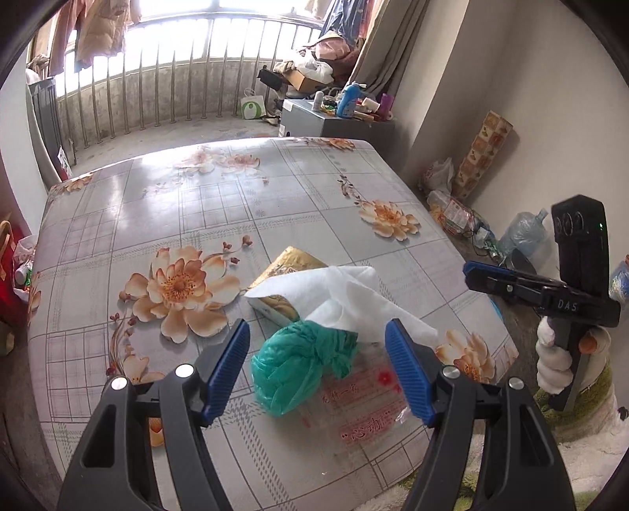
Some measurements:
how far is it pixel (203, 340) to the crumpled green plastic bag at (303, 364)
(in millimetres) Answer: Around 102 millimetres.
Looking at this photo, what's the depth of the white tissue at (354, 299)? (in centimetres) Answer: Around 18.8 centimetres.
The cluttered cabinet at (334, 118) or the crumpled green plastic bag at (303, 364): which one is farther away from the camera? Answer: The cluttered cabinet is deeper.
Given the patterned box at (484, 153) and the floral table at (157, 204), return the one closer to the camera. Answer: The floral table is closest.
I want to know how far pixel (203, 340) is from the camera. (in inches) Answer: It's about 7.9 inches away.
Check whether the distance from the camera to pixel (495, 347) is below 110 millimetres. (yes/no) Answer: No.
